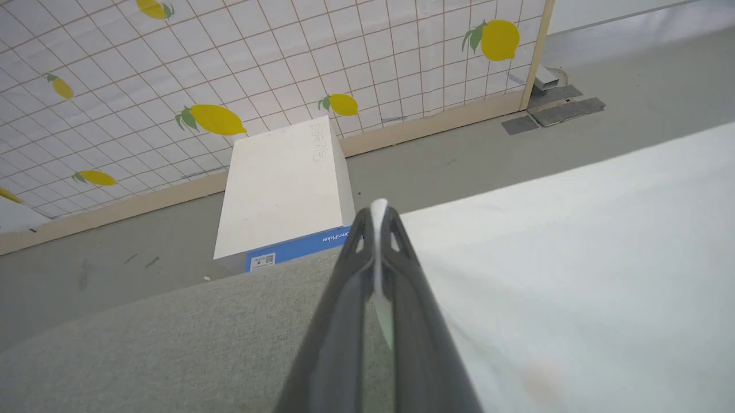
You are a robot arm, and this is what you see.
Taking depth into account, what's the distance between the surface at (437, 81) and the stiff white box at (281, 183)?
It's about 39.1 cm.
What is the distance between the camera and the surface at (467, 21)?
The camera is 51.6 cm from the surface at (467, 21).
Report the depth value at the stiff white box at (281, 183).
Depth: 53.3 cm.
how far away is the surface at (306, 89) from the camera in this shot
It's about 57.0 cm away.
